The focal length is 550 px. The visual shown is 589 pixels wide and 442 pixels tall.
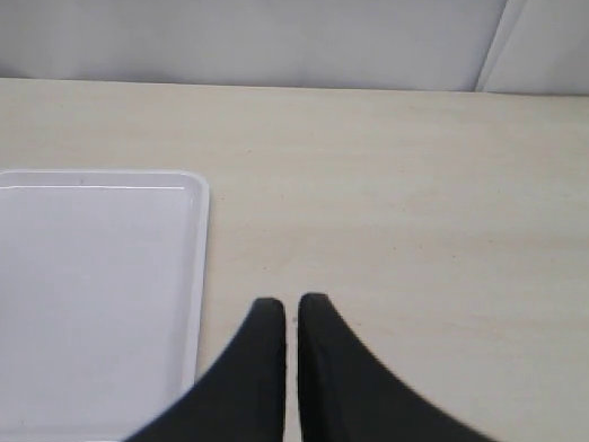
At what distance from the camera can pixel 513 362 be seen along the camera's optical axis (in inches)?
14.22

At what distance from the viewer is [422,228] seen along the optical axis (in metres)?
0.47

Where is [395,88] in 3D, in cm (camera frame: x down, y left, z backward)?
(-16.3, -12.4, -68.8)

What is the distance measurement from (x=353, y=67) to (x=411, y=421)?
2.102 feet

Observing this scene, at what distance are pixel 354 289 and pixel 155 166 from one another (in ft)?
0.79

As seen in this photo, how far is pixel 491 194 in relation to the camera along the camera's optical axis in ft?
1.70

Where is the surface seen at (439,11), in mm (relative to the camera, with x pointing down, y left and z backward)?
(-234, -161, -627)

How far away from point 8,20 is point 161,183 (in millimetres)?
331

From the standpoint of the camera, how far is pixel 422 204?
49.8 centimetres

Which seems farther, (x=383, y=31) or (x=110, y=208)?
(x=383, y=31)

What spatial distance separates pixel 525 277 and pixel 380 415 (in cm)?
39.1

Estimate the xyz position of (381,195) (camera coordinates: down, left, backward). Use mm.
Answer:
(-23, -79, -506)

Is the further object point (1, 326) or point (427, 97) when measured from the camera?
point (427, 97)

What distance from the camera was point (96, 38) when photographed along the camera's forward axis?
0.66 m

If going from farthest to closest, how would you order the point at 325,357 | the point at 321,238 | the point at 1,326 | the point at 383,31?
1. the point at 383,31
2. the point at 321,238
3. the point at 1,326
4. the point at 325,357

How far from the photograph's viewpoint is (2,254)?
41.4 cm

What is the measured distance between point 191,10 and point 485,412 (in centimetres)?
51.7

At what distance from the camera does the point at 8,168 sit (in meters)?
0.49

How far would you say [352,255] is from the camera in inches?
17.12

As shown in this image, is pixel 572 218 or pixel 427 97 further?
pixel 427 97

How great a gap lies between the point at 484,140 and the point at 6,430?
1.673 feet

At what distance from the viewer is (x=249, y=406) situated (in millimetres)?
73

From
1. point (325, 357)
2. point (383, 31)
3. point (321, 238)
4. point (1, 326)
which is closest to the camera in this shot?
point (325, 357)
